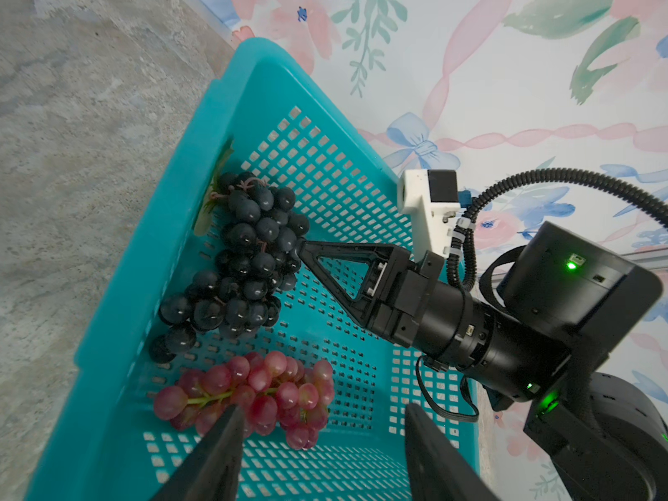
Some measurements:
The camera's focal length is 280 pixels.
i need the depth for pixel (390, 221)
A rough figure will do. Say it as you would aloud.
Thirty-one centimetres
Estimate the distance between the camera and pixel (239, 155). A rough figure will do. Say it as you would aloud.
Twenty-four centimetres
Depth estimate for pixel (143, 204), please. A rough figure will do. Say it as you would aloud.
Twenty centimetres
whether pixel (657, 38) is farther from the viewer than pixel (163, 250)
Yes
Which is closer to the camera if you compare pixel (606, 74) and pixel (325, 478)?
Pixel (325, 478)
Pixel (390, 221) and pixel (325, 478): distance? A rough figure will do. Say it as you would aloud.
Twenty-two centimetres
